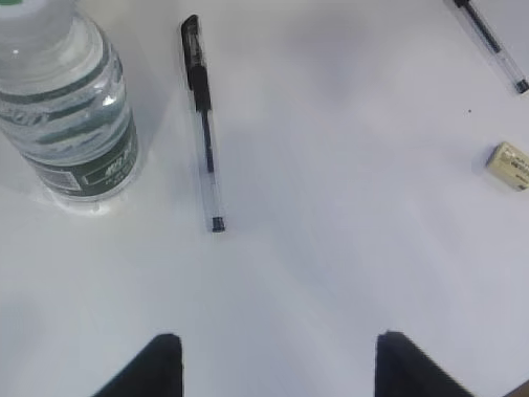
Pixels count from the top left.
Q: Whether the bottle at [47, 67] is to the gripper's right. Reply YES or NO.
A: NO
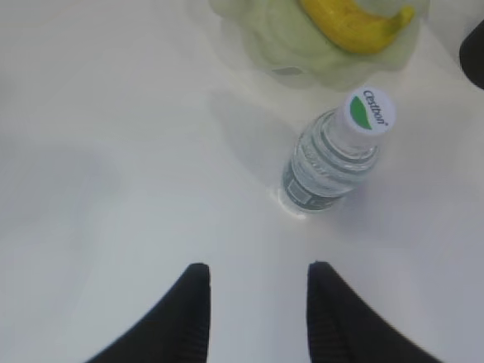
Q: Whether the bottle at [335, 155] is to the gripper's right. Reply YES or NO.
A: YES
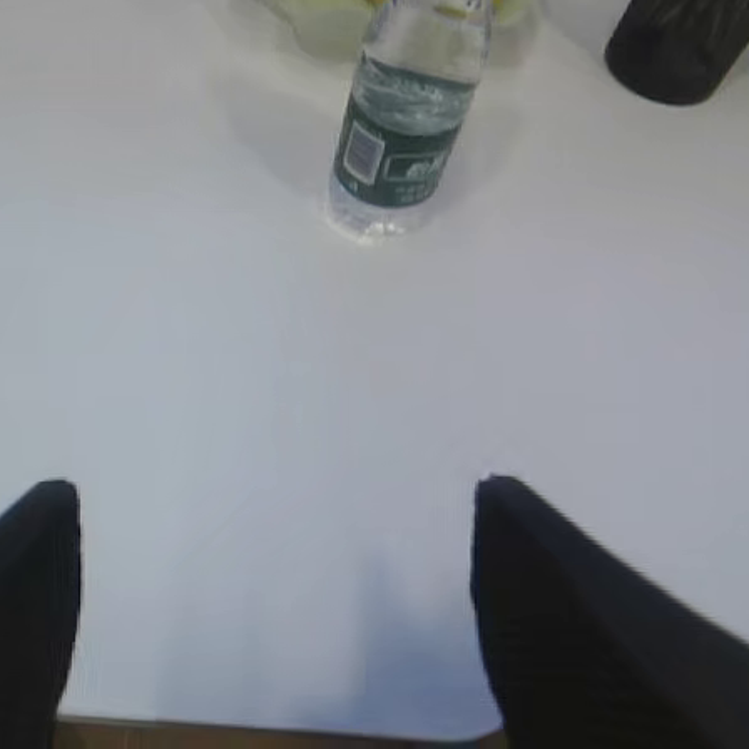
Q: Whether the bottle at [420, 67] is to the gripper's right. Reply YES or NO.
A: YES
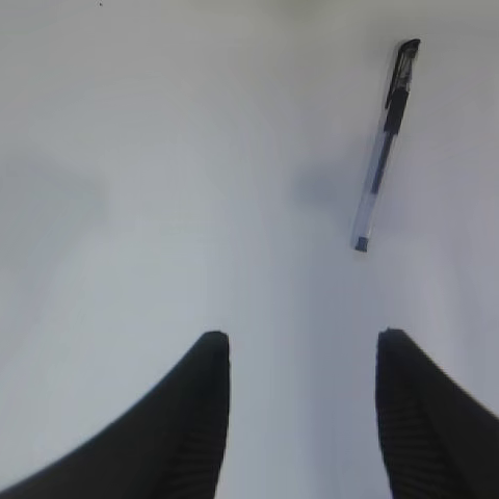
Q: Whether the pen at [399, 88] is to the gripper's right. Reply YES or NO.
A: YES
